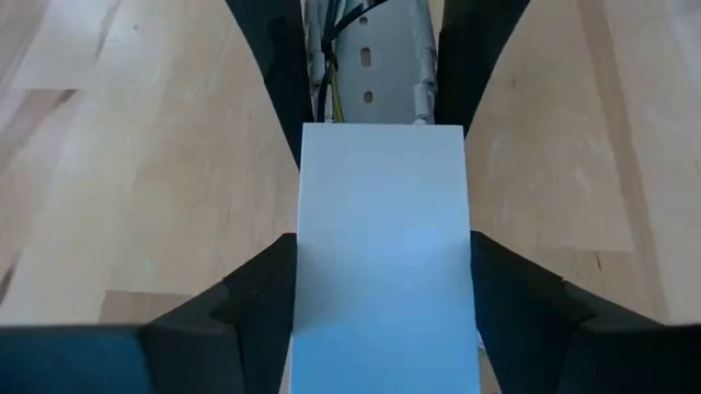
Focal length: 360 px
(1) Would you say point (478, 245) lies more than 40 millimeters from where the camera is? Return JSON.
Solution: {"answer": true}
(2) point (322, 103) further than 70 millimeters from cam
Return JSON.
Solution: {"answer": true}
(3) Is the separation between point (578, 112) and the camera under 300 millimeters? Return JSON.
Solution: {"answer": true}
(4) Compute the depth of point (588, 184) in camera coordinates. In millimetres, please. Return JSON.
Solution: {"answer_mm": 154}
(5) Has point (468, 242) got more than 200 millimeters of space between it and the camera? Return JSON.
Solution: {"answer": false}
(6) Please compute the straight-line distance between point (322, 103) and point (478, 245). In millimetres, please. Return JSON.
Solution: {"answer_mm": 69}
(7) Say how far point (588, 184) is from point (375, 213). In millimetres, please. Return JSON.
Solution: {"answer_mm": 111}
